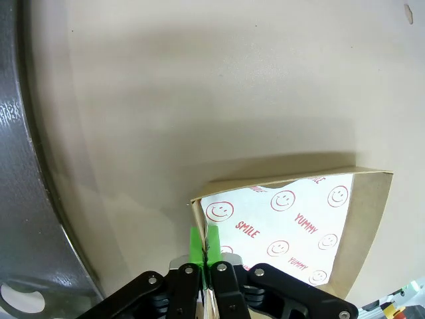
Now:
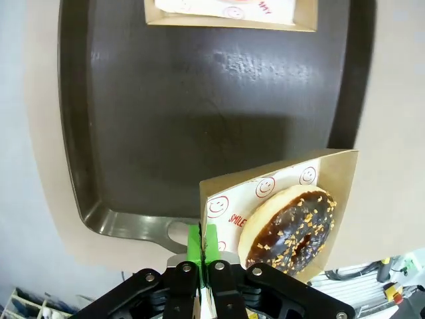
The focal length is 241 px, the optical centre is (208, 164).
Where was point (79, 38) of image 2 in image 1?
out of view
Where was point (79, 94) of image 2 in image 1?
out of view
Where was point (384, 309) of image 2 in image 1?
out of view
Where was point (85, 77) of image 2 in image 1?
out of view
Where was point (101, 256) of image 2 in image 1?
out of view
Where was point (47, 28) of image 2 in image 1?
out of view
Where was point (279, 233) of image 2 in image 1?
out of view
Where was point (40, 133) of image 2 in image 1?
out of view
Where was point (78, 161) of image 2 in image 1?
out of view
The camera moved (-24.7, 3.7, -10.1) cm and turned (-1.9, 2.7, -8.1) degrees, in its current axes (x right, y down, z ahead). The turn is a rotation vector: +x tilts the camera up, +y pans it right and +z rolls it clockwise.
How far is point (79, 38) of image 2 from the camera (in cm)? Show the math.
Same point in image 1: out of view, so can't triangulate
Depth ≈ 18.2 cm
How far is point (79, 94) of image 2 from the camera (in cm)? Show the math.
Same point in image 1: out of view, so can't triangulate
Depth ≈ 20.8 cm
